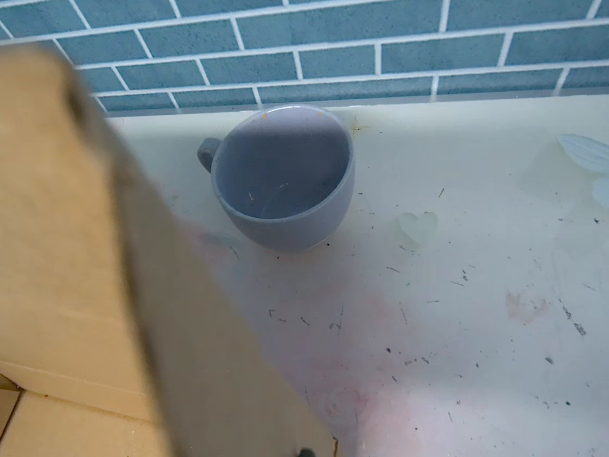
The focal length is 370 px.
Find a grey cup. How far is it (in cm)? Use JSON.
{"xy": [280, 167], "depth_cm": 36.7}
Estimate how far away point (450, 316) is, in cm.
29.1
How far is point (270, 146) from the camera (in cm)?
35.2
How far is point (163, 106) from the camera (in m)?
0.556
